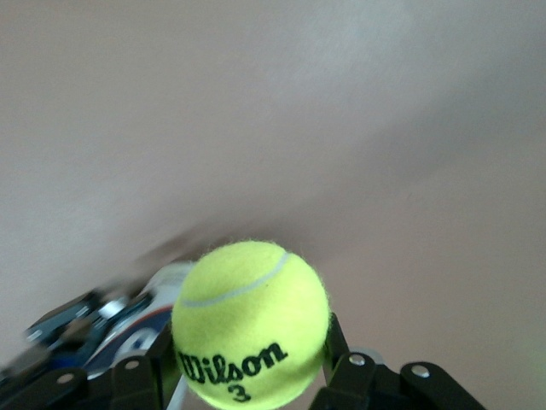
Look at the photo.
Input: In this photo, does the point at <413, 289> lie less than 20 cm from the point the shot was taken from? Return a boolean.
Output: false
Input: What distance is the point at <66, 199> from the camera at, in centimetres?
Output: 37.8 cm
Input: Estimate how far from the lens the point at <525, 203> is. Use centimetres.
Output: 39.9 cm
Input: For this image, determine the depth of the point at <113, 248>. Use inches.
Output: 15.5 in
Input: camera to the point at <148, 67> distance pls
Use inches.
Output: 13.9 in
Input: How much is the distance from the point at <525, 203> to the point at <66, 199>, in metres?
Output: 0.546 m
